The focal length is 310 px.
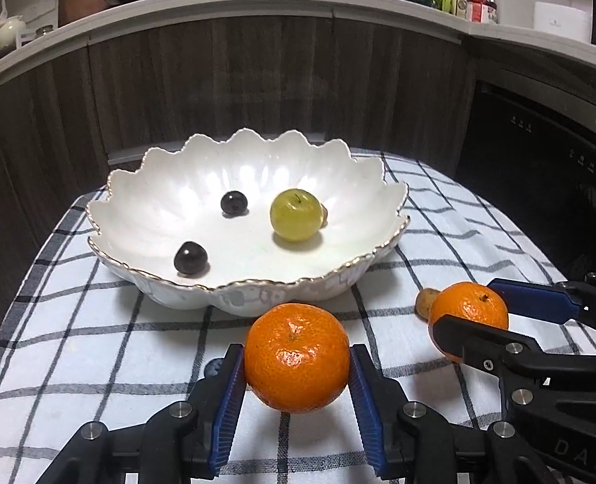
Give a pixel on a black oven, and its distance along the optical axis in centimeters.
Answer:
[551, 184], 47.7 centimeters

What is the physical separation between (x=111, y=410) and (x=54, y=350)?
3.25 inches

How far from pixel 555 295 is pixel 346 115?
0.726 metres

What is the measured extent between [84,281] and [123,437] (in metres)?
0.239

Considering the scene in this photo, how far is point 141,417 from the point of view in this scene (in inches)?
5.92

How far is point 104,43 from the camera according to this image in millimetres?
520

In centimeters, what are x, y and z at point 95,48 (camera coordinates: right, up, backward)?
(-48.5, 49.1, -52.1)

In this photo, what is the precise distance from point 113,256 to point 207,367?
0.108 meters

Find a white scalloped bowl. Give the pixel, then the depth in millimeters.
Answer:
(139, 204), 292 millimeters

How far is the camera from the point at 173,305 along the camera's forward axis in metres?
0.188

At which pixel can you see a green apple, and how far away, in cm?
[296, 213], 26.5 cm

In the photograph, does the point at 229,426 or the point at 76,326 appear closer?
the point at 229,426

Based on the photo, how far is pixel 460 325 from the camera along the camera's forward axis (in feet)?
0.403

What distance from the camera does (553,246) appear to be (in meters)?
0.490

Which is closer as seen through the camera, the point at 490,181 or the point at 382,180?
the point at 382,180

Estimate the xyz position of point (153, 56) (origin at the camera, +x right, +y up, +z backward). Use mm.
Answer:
(-337, 451, -579)

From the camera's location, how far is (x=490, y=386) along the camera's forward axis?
6.71 inches

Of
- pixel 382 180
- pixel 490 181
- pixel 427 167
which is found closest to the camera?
pixel 382 180

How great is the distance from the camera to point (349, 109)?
739mm

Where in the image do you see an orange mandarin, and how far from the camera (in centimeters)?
(296, 357), 10.1 centimeters

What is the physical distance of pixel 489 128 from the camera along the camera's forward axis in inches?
25.67

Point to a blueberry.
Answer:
[213,366]
